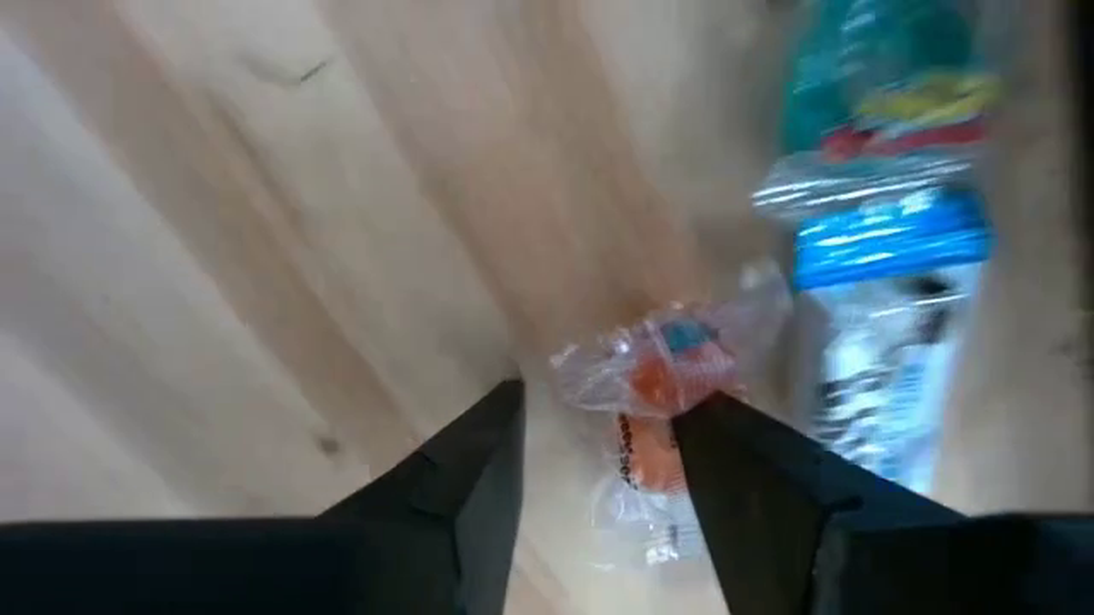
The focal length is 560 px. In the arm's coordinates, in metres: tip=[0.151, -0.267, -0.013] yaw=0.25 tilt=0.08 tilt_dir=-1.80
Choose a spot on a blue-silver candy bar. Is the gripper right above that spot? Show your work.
Blue-silver candy bar: at (881, 257)
Going straight down, the gripper lands at: (612, 402)
Error right in the picture ≈ 0.034 m
Error up in the picture ≈ 0.038 m
Picture right, in the arm's axes = (cos(yaw), sin(yaw)) = (cos(0.25), sin(0.25)) = (0.969, 0.247)
Picture up, in the arm's axes = (-sin(yaw), cos(yaw)) = (-0.247, 0.969)
Move = error right × picture right + error up × picture up = 0.034 × (0.969, 0.247) + 0.038 × (-0.247, 0.969) = (0.024, 0.045) m
Goal = tip + move = (0.151, -0.267) + (0.024, 0.045) = (0.175, -0.222) m
Distance to move = √(0.024² + 0.045²) = 0.051 m
Lined up (within 0.02 m)? 0.051 ≥ 0.02, so no
